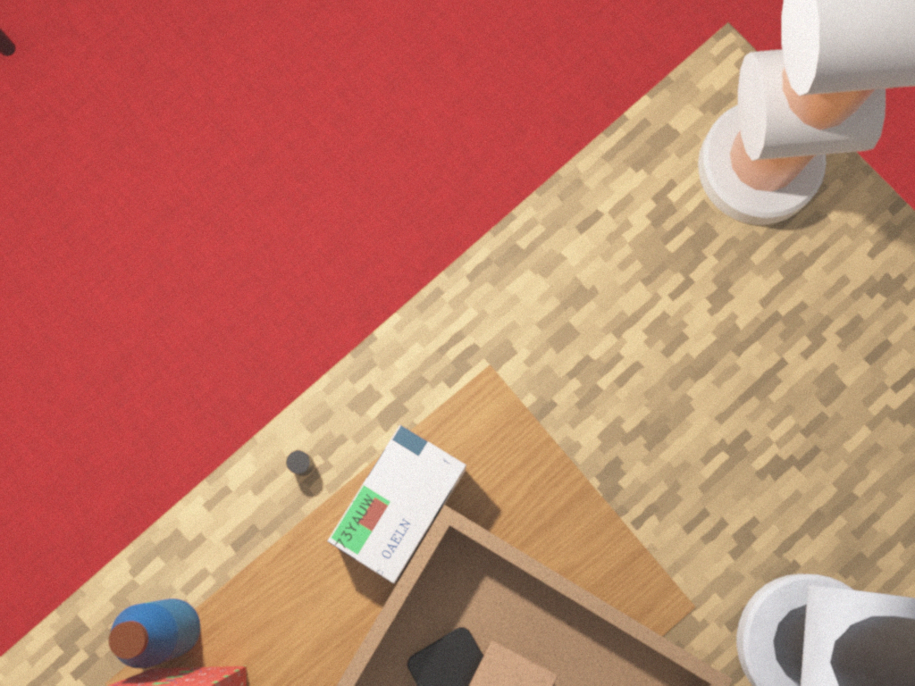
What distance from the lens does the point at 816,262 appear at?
124.1cm

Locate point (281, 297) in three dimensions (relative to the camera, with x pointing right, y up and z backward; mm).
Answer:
(-290, 75, -2035)

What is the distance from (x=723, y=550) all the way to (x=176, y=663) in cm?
53.6

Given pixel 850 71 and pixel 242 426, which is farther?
pixel 242 426

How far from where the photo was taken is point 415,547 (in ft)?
3.684

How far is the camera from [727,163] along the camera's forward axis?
122.1 cm

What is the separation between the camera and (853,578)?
1.189 m

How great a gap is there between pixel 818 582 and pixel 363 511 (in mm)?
431

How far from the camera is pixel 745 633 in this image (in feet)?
3.769

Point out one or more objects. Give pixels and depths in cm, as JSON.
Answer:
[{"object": "bottle", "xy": [154, 632], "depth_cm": 104.5}, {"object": "cylinder", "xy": [299, 463], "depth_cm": 117.0}]

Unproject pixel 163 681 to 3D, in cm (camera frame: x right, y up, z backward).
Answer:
(-25.0, -28.9, -105.1)

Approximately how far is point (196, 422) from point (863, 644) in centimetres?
131.4

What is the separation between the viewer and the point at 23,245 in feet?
6.723

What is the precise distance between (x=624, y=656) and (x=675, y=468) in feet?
0.615

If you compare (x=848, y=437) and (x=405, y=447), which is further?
(x=848, y=437)

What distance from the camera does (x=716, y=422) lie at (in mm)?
1214

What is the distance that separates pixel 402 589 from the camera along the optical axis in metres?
1.112

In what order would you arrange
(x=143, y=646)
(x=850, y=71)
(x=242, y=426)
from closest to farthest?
(x=850, y=71) → (x=143, y=646) → (x=242, y=426)
